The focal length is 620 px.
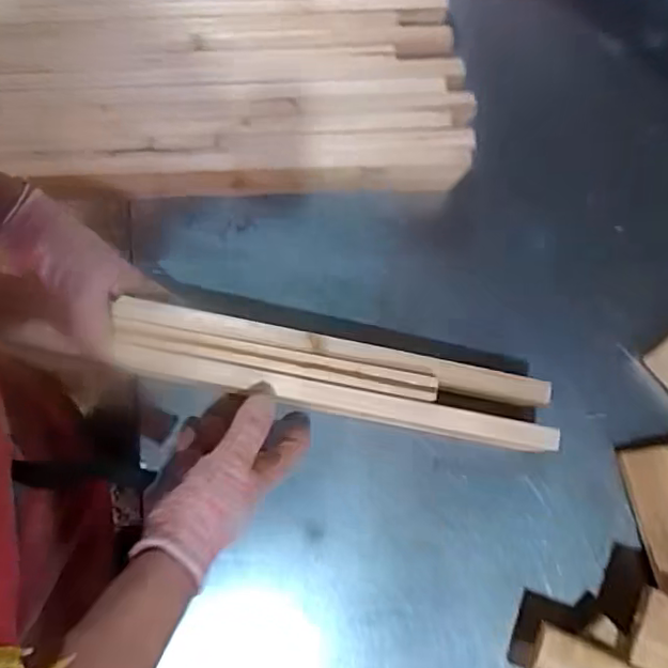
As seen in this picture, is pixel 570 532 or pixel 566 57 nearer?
pixel 570 532

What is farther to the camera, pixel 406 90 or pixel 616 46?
pixel 616 46

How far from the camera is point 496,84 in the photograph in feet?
2.291

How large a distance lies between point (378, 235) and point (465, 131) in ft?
0.418

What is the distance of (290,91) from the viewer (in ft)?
1.967

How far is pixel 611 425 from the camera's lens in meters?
0.638

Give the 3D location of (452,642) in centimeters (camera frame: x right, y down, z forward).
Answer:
(9.9, 27.6, 59.8)

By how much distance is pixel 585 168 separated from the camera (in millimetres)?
694

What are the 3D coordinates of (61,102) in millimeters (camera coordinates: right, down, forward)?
(-270, -229, 567)

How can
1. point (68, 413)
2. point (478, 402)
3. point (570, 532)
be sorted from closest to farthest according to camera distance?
point (478, 402) → point (570, 532) → point (68, 413)

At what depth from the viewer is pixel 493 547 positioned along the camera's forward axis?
609mm

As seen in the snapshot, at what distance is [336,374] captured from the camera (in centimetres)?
53.6

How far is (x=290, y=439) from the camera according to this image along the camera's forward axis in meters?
0.552

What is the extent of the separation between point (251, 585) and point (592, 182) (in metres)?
0.535

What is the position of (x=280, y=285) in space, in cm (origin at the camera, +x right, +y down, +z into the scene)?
(-5.9, -5.0, 62.0)

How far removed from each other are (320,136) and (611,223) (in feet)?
1.039

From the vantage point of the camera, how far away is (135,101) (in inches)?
22.85

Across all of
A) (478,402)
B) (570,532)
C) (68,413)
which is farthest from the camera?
(68,413)

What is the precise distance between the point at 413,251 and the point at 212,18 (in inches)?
12.34

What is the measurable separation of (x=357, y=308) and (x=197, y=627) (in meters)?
0.335

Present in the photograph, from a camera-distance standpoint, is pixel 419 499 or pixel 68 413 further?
pixel 68 413

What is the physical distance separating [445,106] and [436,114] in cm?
1.2

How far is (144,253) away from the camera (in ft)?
2.005
